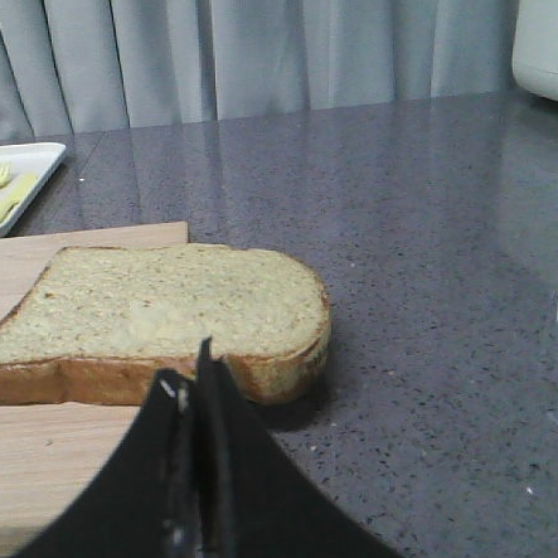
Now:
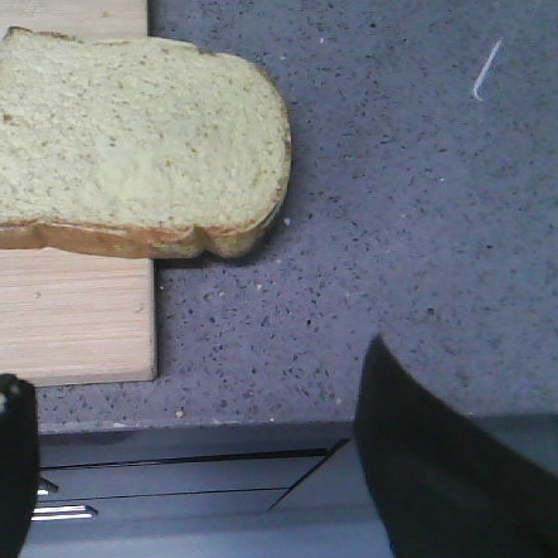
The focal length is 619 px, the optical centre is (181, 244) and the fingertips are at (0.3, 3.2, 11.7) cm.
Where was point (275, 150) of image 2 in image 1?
[311, 304]
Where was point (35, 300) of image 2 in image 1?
[46, 447]
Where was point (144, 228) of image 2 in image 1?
[173, 358]
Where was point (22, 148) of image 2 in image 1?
[57, 312]
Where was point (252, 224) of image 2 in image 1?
[292, 354]
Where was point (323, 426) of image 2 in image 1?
out of view
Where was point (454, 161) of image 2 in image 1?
[514, 337]
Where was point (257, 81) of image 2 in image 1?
[288, 262]
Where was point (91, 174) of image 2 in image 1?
[122, 325]
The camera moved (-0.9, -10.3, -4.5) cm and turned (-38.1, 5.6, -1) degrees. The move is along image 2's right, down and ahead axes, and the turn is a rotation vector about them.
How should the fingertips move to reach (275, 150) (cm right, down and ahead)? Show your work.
Match in image 1: (311, 304)
Lens distortion: small
Corrected for the turn = (311, 304) rotated by (38.1, -5.6, 1) degrees = (267, -146)
Shift in y = -146 - 150 = -296 px
Pixels from centre = -146 - 244 = -390 px
Depth = (focal length × move down - pixels from centre × move ahead) / shift = (619 × (-10.3) - (-390) × (-4.5)) / (-296) = (-6375.7 - 1755) / (-296) = -8130.7 / (-296) = 27.5 cm
Right of the camera = (x - centre x) × depth / focal length = (275 - 181) × 27.5 / 619 = 4.2 cm
Down from the camera = (y - centre y) × depth / focal length = (150 - 244) × 27.5 / 619 = -4.2 cm
From the fingertips = (right, down, depth) - fingertips = (4.2, -4.2, 27.5) - (0.3, 3.2, 11.7) = (3.9, -7.4, 15.8) cm
Would the fingertips close on that exact spot? no
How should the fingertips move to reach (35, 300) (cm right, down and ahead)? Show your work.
Match in image 1: (46, 447)
Lens distortion: small
Corrected for the turn = (46, 447) rotated by (38.1, -5.6, 1) degrees = (-23, 16)
Shift in y = 16 - 300 = -284 px
Pixels from centre = 16 - 244 = -228 px
Depth = (focal length × move down - pixels from centre × move ahead) / shift = (619 × (-10.3) - (-228) × (-4.5)) / (-284) = (-6375.7 - 1026) / (-284) = -7401.7 / (-284) = 26.1 cm
Right of the camera = (x - centre x) × depth / focal length = (35 - 181) × 26.1 / 619 = -6.2 cm
Down from the camera = (y - centre y) × depth / focal length = (300 - 244) × 26.1 / 619 = 2.4 cm
From the fingertips = (right, down, depth) - fingertips = (-6.2, 2.4, 26.1) - (0.3, 3.2, 11.7) = (-6.5, -0.8, 14.4) cm
Would the fingertips close on that exact spot? no
